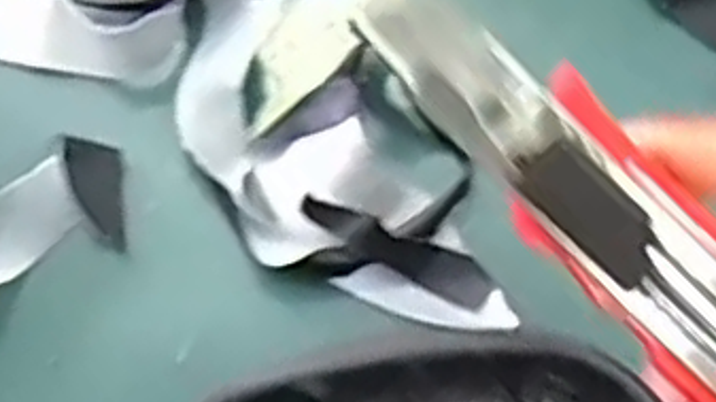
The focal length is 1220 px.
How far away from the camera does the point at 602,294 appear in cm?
24.5

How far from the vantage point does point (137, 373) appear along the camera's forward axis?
31.0 centimetres

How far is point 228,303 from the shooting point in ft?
1.04

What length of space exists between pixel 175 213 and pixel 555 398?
0.415ft

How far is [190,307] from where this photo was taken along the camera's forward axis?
12.47 inches

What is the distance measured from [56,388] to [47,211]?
0.05 meters

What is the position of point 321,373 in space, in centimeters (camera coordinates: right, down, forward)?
(-0.7, 3.5, 24.8)

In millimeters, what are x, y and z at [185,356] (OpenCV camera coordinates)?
(-44, 39, 312)

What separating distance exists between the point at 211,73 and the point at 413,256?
7.7cm

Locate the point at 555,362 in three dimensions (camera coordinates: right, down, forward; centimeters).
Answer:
(3.9, 3.2, 24.1)

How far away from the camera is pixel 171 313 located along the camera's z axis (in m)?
0.32

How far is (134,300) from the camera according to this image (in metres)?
0.32

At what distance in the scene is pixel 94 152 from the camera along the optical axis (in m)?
0.33

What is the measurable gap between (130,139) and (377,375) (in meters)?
0.12

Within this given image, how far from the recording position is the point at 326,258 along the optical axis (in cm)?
31.2

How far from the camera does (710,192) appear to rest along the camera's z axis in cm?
24.1
